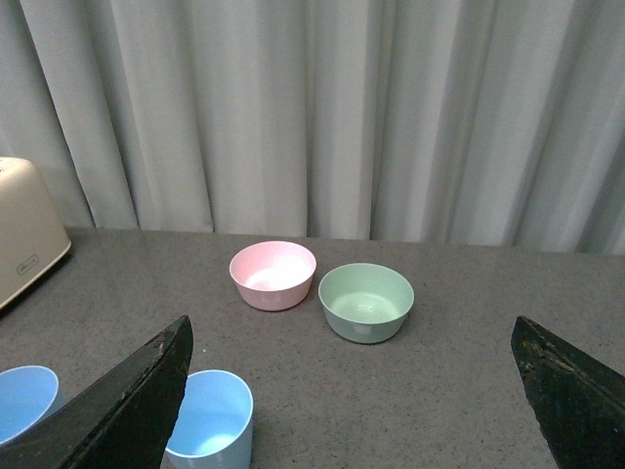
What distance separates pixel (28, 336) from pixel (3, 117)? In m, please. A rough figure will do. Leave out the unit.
0.36
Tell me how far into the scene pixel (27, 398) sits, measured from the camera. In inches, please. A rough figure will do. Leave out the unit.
14
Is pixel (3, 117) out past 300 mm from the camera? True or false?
true
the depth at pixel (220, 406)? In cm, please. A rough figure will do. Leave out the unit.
35
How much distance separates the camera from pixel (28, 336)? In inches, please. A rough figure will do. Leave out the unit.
19
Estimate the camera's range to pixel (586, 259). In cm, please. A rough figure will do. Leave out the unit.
63
